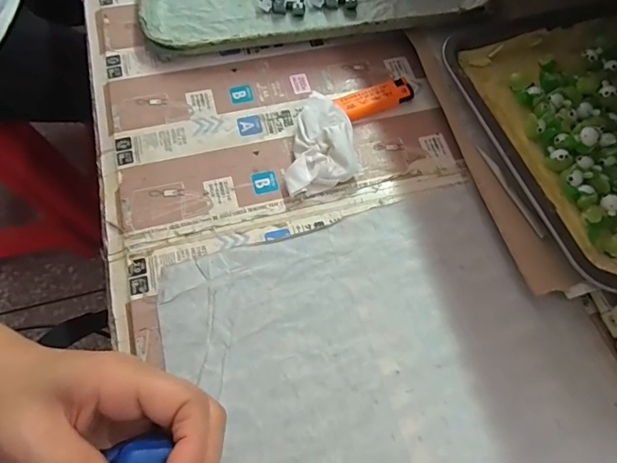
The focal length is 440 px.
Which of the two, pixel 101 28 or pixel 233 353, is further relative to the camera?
pixel 101 28

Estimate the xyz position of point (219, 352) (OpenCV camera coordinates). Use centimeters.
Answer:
(-6.1, 8.4, 30.9)

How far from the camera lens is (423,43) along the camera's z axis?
417mm

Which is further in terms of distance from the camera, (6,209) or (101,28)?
(6,209)

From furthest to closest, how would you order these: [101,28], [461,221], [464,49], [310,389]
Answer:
[101,28], [464,49], [461,221], [310,389]

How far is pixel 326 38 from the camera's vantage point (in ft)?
1.40

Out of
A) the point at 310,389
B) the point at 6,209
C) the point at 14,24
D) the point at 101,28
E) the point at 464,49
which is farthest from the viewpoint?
the point at 6,209

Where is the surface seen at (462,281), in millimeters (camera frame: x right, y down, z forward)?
(119, 39, 335)

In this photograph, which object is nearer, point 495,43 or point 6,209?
point 495,43

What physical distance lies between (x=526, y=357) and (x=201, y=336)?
9.19 inches

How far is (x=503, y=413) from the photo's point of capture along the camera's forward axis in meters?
0.29

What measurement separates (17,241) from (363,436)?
0.98 meters

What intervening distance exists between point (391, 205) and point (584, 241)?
149 millimetres

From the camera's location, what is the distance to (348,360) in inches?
12.10

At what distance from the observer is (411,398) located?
11.78 inches

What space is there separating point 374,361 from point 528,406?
10.9 centimetres

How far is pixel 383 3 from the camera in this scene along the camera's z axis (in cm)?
43.4

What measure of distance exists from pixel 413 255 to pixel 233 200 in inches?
5.94

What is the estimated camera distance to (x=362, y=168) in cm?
37.5

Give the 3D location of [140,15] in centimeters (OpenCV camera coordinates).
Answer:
(-15.4, -19.9, 41.5)

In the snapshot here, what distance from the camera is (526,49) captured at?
15.75 inches

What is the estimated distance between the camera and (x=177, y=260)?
33.9 centimetres

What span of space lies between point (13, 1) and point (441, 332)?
76.0cm
